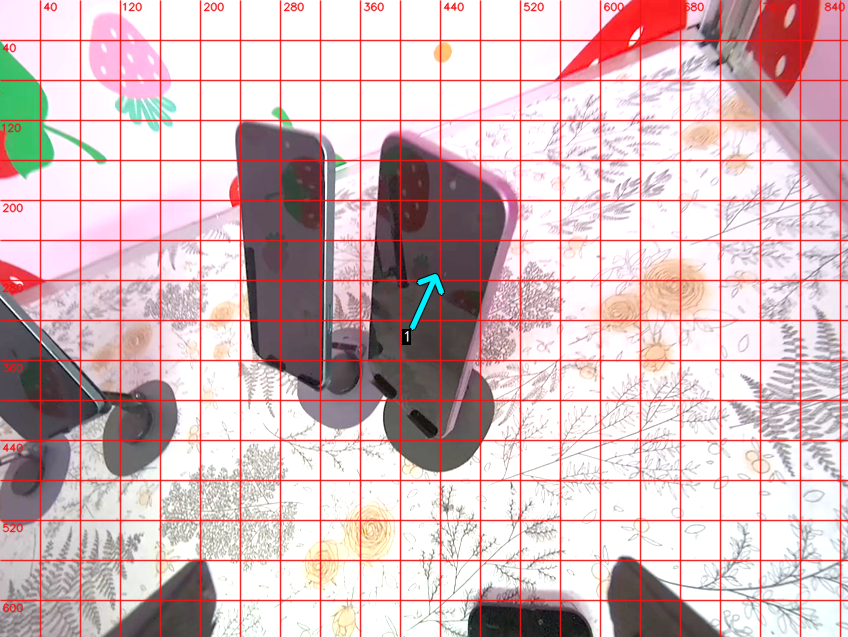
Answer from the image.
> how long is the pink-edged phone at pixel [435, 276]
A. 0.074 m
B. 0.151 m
B.
